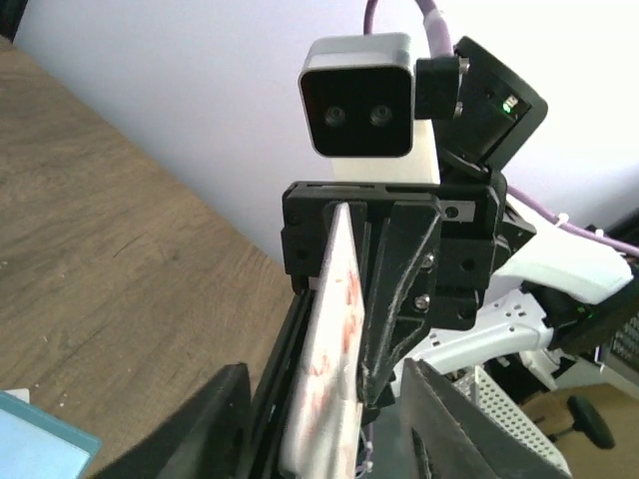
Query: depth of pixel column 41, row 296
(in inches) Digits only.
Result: 15.9
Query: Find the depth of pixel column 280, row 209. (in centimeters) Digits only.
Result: 75.6
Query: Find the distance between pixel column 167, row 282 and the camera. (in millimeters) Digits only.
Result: 528
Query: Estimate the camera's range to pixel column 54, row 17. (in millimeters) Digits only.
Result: 673
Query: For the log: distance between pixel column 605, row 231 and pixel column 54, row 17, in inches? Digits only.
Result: 40.4
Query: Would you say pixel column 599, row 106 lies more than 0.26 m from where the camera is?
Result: Yes
